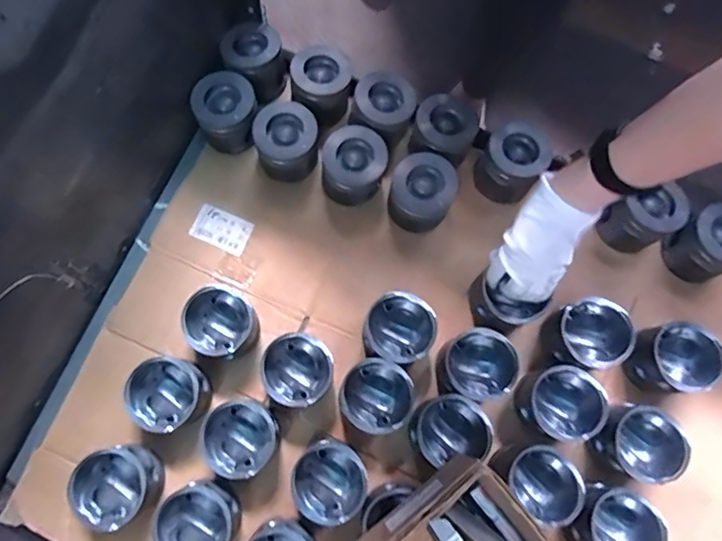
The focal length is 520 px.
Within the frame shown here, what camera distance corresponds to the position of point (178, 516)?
0.591 m

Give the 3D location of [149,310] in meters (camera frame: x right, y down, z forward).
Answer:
(-0.284, 0.054, 0.689)

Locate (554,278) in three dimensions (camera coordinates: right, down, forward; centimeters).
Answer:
(21.6, 0.9, 59.8)

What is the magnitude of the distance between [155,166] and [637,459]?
0.700m

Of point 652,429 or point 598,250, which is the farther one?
point 598,250

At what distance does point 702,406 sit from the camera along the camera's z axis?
745mm

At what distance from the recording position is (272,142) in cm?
68.5

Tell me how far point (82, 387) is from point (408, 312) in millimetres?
431

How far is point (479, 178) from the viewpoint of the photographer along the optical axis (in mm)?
744

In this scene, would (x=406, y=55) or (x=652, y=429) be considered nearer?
(x=652, y=429)

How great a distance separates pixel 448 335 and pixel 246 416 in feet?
0.916

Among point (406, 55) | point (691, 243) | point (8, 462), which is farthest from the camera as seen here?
point (406, 55)

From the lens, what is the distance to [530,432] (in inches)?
25.62

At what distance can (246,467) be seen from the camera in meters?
0.588

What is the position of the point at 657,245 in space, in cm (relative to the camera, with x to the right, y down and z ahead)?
(40.5, -3.4, 73.9)

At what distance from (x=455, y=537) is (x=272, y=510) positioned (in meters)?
0.221

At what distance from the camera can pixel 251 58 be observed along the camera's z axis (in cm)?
71.4

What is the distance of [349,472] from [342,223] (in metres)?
0.326

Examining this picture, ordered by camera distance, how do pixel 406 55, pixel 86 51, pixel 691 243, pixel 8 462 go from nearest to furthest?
pixel 86 51 → pixel 8 462 → pixel 691 243 → pixel 406 55

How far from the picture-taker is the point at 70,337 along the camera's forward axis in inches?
25.73

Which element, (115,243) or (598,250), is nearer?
(115,243)

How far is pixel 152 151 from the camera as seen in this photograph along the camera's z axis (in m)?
0.667

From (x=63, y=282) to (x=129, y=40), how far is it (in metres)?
0.278
